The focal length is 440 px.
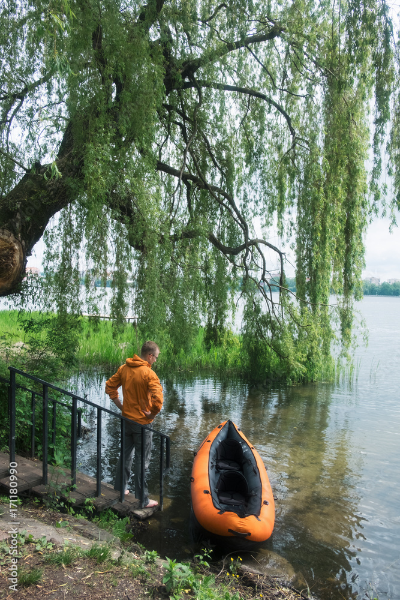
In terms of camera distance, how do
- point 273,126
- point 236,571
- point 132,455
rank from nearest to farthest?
point 236,571 → point 132,455 → point 273,126

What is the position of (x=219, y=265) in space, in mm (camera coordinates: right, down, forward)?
(294, -512, 6500)

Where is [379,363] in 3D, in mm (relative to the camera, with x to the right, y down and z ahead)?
(5795, 2064, 14141)

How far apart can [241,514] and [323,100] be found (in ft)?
16.8

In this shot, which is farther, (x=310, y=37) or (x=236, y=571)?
(x=310, y=37)

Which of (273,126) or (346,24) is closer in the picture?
(346,24)

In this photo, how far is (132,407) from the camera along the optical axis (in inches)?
152

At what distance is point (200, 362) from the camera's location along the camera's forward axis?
11.1 metres

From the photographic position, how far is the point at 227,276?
658 centimetres

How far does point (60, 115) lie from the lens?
14.5 ft

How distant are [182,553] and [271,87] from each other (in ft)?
19.9

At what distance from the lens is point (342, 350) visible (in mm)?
7926

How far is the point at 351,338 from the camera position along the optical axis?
760 centimetres

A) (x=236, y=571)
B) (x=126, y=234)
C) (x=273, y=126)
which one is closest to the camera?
(x=236, y=571)

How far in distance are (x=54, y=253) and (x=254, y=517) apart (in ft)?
11.2

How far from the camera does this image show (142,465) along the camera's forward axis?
3.64 m

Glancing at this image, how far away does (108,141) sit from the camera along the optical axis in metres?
4.26

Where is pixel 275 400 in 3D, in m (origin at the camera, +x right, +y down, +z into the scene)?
(1.61, 2.15, 9.35)

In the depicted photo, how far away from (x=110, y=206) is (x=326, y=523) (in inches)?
155

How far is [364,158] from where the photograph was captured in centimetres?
638

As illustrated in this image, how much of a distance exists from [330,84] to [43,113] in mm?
3800

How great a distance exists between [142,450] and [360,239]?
17.4 ft

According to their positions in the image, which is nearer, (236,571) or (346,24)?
(236,571)
